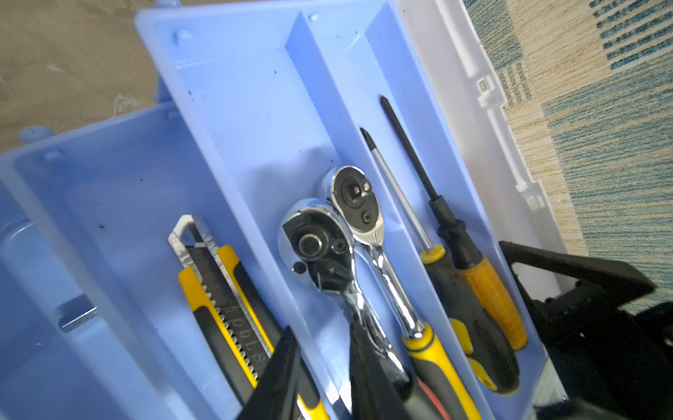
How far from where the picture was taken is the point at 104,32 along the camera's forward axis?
19.8 centimetres

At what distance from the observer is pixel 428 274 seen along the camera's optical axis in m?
0.130

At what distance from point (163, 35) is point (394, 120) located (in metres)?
0.120

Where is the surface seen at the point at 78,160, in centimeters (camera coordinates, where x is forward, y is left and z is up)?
(10.3, 10.7, 1.7)

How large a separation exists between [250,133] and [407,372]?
0.121 metres

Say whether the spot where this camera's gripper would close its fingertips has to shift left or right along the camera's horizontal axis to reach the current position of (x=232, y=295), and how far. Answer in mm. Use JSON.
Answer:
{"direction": "left", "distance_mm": 44}

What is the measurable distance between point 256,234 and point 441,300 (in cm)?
10.9

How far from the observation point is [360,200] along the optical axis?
107mm

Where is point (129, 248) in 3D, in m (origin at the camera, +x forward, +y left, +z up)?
(0.116, 0.095, -0.021)

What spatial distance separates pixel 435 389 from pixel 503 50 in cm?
55.6

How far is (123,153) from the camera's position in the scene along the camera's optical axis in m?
0.114

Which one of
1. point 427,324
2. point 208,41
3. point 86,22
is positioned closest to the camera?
point 208,41

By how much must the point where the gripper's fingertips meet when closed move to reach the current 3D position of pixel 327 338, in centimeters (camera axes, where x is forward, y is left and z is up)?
(1.0, -0.2, -0.5)

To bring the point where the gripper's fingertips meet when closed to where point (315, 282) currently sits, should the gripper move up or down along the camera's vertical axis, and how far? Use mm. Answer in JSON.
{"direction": "up", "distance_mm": 21}

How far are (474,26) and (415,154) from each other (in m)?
0.492

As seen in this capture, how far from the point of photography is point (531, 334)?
0.145 m

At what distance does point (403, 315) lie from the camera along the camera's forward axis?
113 millimetres

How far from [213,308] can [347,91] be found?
0.130 meters

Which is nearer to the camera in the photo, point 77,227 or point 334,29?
point 77,227

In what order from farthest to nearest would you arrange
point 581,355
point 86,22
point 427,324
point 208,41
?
1. point 86,22
2. point 581,355
3. point 427,324
4. point 208,41

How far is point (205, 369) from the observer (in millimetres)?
127

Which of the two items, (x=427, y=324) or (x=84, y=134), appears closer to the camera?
(x=84, y=134)

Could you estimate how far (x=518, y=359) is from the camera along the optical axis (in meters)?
0.139

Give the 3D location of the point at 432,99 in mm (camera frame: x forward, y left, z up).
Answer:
(142, -66, 58)

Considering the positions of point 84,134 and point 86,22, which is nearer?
point 84,134

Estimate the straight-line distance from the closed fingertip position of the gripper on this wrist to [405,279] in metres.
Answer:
0.053

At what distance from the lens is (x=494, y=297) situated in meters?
0.134
